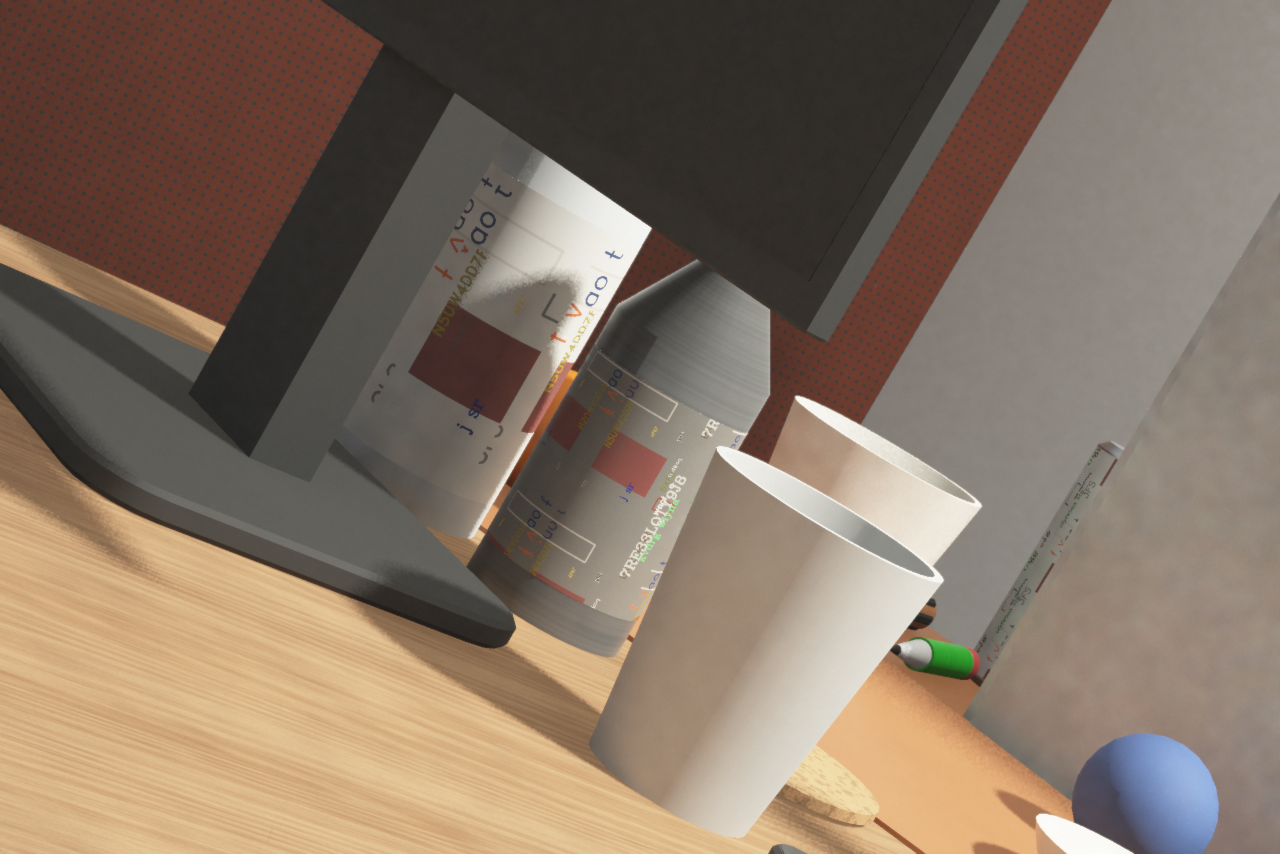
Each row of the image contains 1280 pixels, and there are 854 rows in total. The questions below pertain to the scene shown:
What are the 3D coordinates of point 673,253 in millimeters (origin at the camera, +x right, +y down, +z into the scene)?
(49, -251, 4177)

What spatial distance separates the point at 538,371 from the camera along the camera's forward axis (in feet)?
3.423

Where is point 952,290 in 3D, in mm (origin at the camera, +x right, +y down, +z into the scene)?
(287, -125, 2649)

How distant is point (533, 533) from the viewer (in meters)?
0.986

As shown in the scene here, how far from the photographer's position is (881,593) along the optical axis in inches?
32.81

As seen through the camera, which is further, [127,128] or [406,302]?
[127,128]

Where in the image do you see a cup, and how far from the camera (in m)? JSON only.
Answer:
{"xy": [753, 643], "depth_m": 0.834}

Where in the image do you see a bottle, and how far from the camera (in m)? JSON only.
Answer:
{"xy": [627, 458], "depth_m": 0.977}

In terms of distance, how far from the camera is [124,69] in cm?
386.2

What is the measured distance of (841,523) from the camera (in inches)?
35.36

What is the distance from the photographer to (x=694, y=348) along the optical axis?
0.974 m

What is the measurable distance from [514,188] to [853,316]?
3.285 m

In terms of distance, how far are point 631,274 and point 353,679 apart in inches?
133.33

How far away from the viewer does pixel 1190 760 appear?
1.119m

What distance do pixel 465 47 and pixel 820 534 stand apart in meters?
0.202

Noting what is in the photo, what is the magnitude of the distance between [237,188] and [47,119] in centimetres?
27.4

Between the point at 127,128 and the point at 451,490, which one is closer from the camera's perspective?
the point at 451,490

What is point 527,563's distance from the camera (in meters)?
0.986

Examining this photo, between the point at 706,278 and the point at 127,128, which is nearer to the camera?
the point at 706,278
